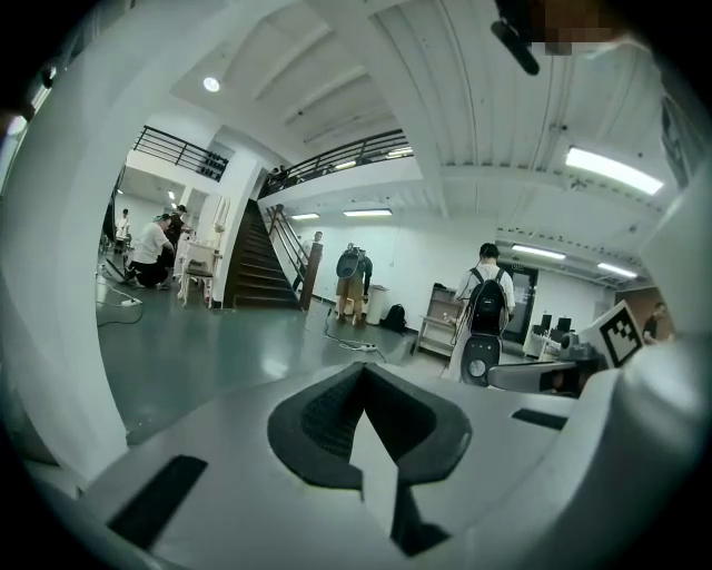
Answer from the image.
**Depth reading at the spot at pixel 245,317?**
It's roughly 5.9 ft from the lens.

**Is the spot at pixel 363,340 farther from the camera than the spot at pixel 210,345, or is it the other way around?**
The spot at pixel 363,340, by depth.

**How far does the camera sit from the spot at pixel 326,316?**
It's about 9.7 ft away.

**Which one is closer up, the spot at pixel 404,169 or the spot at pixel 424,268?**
I'd say the spot at pixel 404,169.

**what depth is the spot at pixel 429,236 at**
The depth is 10.4 ft.

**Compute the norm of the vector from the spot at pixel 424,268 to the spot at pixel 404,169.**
Around 5.9 ft.

